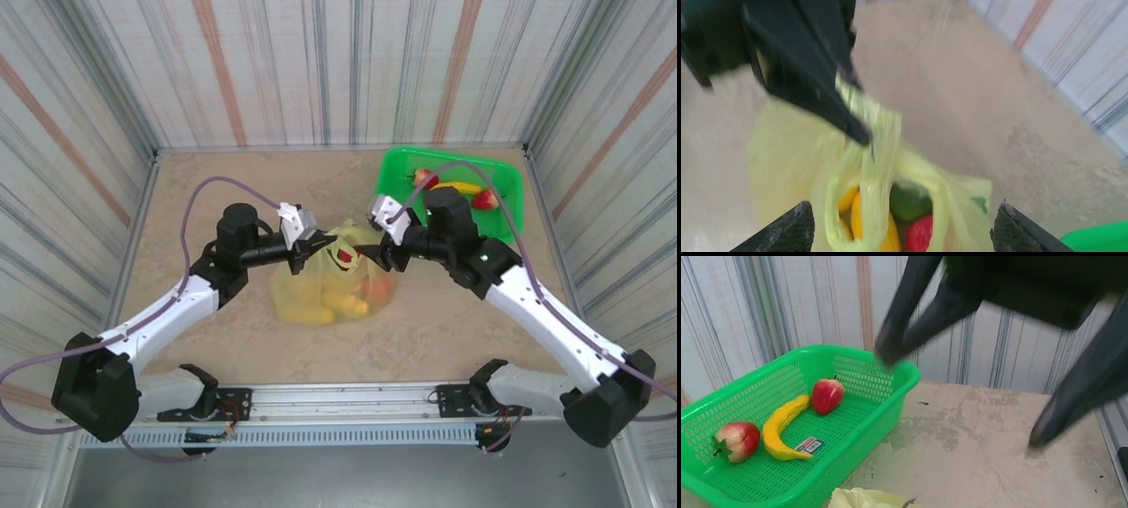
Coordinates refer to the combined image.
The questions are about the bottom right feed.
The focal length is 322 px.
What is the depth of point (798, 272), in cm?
71.1
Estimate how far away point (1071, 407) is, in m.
0.102
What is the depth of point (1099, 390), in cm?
10.1
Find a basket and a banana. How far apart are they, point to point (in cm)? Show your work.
Basket: at (836, 471), depth ≈ 41.3 cm
Banana: at (772, 433), depth ≈ 50.8 cm
Offset across the image ≈ 12.5 cm
Depth offset = 50.8 − 41.3 = 9.5 cm
Total distance = √(offset across the image² + depth offset²) = √(12.5² + 9.5²) = 15.7 cm
